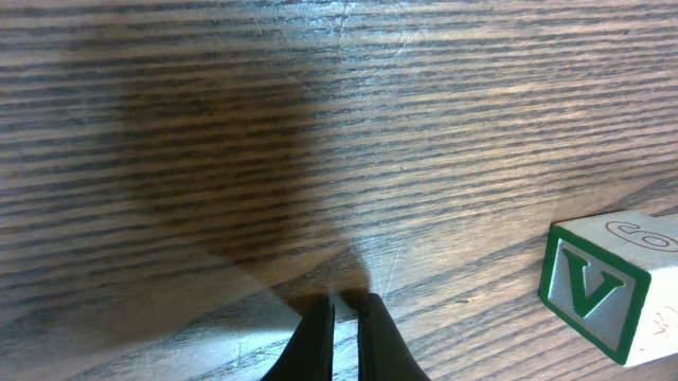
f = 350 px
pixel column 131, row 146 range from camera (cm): 7
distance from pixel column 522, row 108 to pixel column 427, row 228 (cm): 4
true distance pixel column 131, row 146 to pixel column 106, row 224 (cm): 2
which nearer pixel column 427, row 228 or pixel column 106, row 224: pixel column 106, row 224
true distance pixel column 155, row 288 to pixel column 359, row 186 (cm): 6
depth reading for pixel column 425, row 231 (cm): 10
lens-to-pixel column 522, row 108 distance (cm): 9
